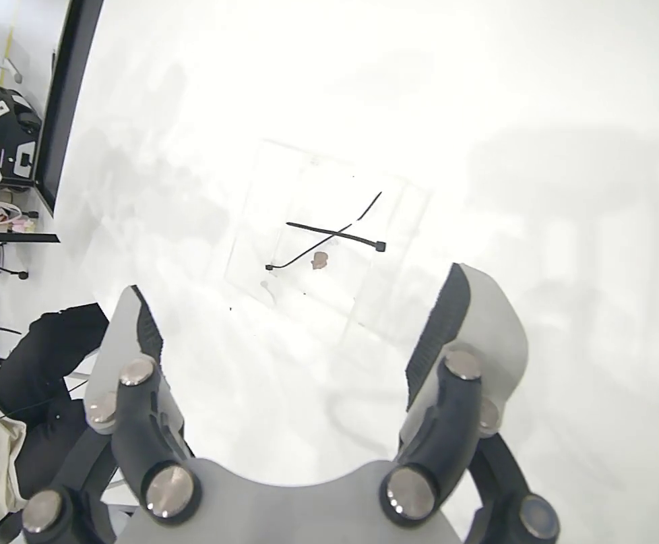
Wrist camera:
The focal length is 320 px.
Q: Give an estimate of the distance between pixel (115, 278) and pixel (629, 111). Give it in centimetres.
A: Close to 44 cm.
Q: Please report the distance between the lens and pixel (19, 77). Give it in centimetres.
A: Depth: 188 cm.
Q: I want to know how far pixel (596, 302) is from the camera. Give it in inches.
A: Pixel (596, 302) sits about 6 in away.
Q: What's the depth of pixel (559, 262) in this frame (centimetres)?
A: Its depth is about 16 cm.
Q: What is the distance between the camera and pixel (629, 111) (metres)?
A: Estimated at 0.14 m.
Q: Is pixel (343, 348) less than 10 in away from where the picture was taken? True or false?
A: True
